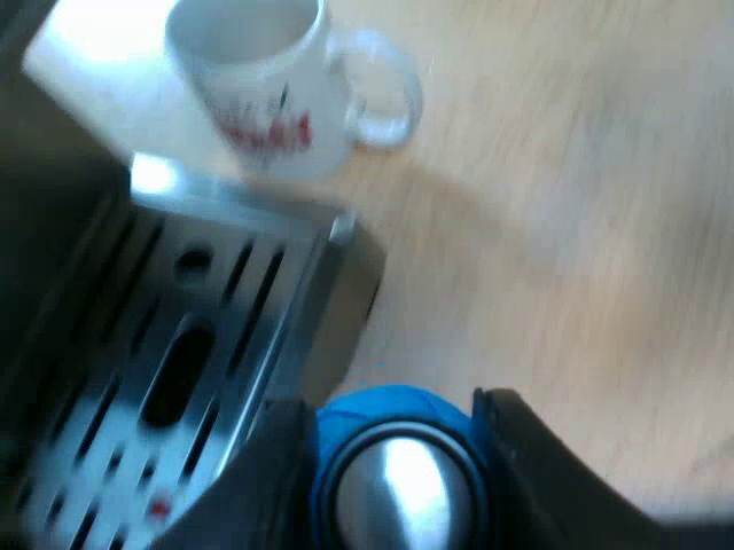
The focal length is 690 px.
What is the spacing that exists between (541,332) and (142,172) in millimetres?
213

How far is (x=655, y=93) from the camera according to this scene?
390mm

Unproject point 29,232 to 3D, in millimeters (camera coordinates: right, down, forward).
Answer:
(-146, -25, 295)

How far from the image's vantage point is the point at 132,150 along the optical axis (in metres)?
0.429

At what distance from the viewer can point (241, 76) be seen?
1.055 feet

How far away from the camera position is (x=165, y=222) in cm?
33.3

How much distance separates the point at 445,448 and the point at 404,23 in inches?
15.64

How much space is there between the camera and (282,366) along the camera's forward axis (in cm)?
29.3

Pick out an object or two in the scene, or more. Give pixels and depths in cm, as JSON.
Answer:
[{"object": "blue tamper", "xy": [396, 487], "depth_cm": 9.3}, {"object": "espresso machine", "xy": [229, 343], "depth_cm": 30.1}, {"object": "mug", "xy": [270, 85], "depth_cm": 33.0}]

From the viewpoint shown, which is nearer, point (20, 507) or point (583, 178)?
point (20, 507)

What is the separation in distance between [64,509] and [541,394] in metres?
0.212

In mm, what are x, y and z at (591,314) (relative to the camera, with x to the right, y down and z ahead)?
(105, 11, 341)

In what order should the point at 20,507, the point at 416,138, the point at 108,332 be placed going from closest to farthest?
the point at 20,507 → the point at 108,332 → the point at 416,138

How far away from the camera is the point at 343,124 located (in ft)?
1.227

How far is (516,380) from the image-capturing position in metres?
0.333

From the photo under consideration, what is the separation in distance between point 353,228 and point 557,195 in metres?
0.123

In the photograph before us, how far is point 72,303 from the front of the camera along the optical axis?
31.9 cm
